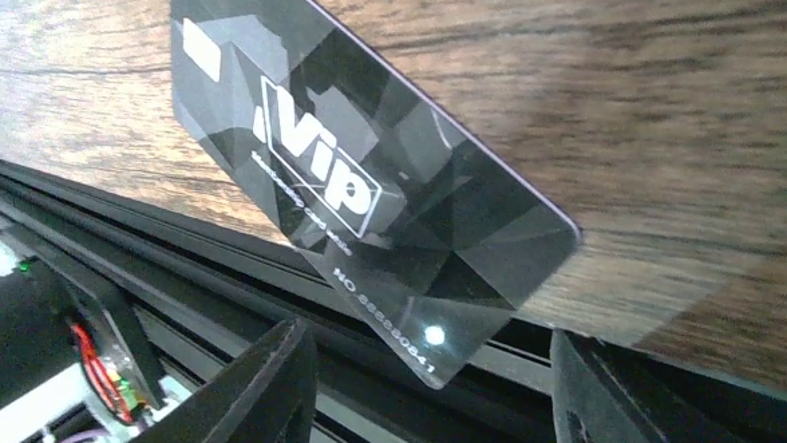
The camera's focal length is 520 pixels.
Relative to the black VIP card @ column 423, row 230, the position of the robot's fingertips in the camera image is lower.
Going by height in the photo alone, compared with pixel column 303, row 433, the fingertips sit higher.
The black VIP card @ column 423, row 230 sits 1 inch from the gripper's fingertips.
